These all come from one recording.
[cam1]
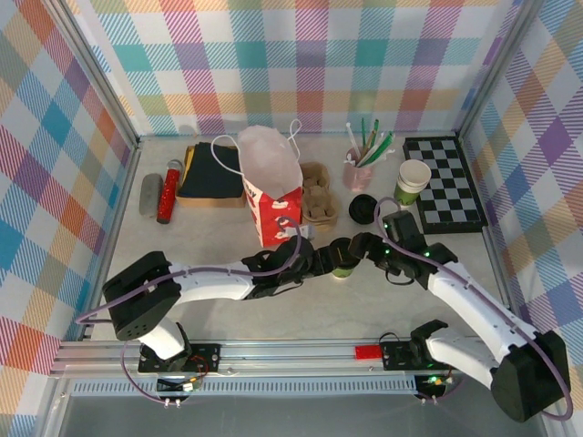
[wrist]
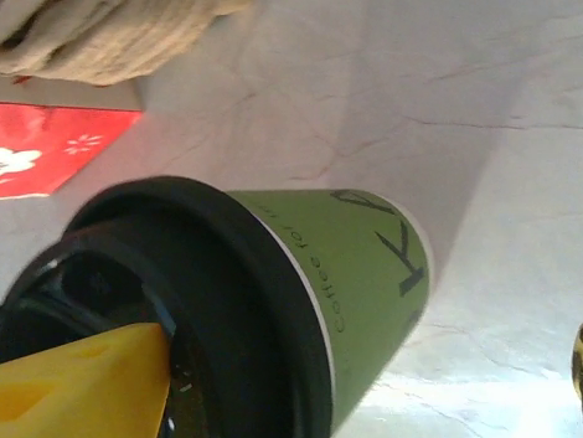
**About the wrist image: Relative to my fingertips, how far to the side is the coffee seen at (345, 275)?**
Left by 0.6 centimeters

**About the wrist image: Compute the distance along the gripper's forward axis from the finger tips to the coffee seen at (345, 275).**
Around 2.6 centimeters

